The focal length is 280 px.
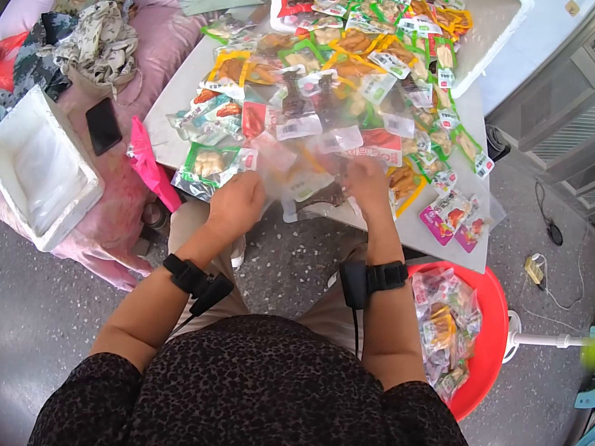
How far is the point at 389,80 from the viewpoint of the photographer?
0.459m

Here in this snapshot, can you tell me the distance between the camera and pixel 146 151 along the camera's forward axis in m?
0.461

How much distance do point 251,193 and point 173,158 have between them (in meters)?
0.213

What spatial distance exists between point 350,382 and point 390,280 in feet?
0.539

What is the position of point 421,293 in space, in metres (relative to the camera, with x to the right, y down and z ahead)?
(0.420, 0.234, 0.841)

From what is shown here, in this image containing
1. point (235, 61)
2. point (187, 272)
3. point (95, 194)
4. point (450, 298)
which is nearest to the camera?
point (187, 272)

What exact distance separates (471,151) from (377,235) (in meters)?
0.420

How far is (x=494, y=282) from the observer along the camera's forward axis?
835 mm

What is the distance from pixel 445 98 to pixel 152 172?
69.2cm

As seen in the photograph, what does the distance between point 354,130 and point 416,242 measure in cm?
23.9

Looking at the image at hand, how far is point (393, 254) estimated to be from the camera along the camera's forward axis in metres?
0.366

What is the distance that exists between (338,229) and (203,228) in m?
0.661

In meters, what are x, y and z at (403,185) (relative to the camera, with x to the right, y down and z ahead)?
(0.209, -0.073, 0.512)

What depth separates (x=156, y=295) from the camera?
29.2 cm

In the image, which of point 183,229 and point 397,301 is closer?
point 397,301

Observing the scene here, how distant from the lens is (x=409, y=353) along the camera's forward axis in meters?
0.320

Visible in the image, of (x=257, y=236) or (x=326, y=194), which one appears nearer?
(x=326, y=194)

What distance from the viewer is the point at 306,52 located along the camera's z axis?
19.74 inches

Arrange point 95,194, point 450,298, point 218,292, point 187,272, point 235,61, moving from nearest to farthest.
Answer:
point 187,272
point 218,292
point 95,194
point 235,61
point 450,298

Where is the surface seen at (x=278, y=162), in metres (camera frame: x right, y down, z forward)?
(-0.031, -0.103, 0.461)

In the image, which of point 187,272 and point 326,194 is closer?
point 187,272

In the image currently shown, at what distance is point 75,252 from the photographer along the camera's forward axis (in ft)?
1.507

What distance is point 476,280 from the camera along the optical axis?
88.8 cm
